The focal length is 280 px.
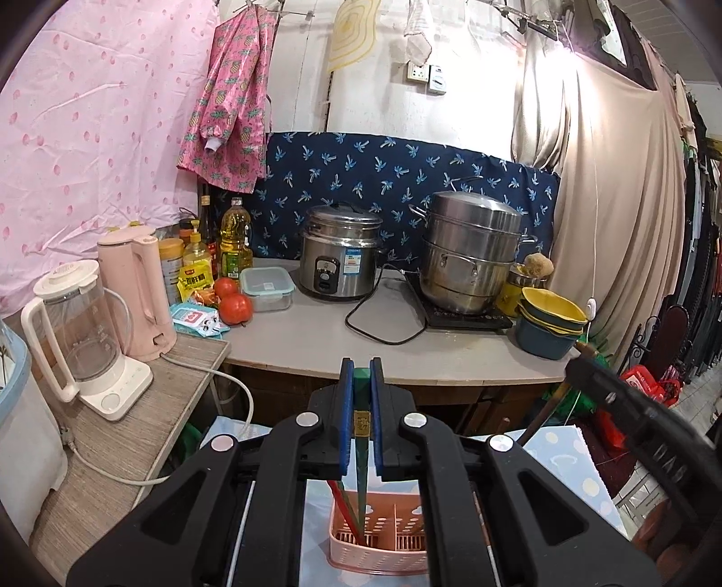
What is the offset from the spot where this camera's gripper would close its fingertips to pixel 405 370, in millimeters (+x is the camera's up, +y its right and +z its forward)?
(-134, 97, 451)

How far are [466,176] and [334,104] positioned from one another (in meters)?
0.60

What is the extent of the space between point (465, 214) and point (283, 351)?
21.85 inches

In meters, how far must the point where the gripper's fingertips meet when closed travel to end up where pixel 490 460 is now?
0.08

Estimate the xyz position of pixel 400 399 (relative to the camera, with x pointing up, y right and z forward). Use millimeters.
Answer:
(-34, 12, 84)

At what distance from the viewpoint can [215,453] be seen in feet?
0.18

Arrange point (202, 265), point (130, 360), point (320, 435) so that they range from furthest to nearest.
point (202, 265) > point (130, 360) > point (320, 435)

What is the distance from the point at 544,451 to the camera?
15.52 inches

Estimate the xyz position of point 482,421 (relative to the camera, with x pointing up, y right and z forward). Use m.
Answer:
(-0.449, 0.424, 0.833)

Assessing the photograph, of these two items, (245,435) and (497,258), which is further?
(497,258)

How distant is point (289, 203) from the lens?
101.2 cm

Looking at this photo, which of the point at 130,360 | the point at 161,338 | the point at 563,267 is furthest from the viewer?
the point at 563,267

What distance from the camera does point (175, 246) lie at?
25.13 inches

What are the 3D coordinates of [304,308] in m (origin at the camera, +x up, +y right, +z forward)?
(-0.043, -0.164, 0.788)

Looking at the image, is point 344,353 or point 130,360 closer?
point 130,360

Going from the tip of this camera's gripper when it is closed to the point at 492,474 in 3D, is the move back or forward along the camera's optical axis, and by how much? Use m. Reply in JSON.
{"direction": "back", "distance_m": 0.081}

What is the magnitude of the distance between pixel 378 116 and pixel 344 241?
60.9 cm

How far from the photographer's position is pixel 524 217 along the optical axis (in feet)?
3.11

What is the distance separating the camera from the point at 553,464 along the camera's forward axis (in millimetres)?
360

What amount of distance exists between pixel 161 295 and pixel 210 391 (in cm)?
28.4

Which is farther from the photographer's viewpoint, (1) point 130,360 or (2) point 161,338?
(2) point 161,338

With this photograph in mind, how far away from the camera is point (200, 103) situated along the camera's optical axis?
24.38 inches

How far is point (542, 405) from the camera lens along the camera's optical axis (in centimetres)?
78.2

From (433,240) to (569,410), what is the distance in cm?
80.8

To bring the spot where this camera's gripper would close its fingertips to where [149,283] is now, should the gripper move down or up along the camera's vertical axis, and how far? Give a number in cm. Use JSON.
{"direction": "up", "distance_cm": 5.1}

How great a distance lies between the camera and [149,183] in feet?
2.07

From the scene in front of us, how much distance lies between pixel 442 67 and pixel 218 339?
128.2 cm
